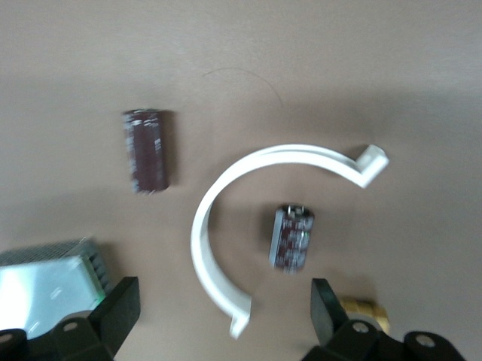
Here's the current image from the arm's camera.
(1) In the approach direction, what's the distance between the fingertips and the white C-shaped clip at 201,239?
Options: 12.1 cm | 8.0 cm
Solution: 8.0 cm
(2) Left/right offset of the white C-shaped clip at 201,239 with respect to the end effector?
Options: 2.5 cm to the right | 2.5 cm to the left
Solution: 2.5 cm to the left
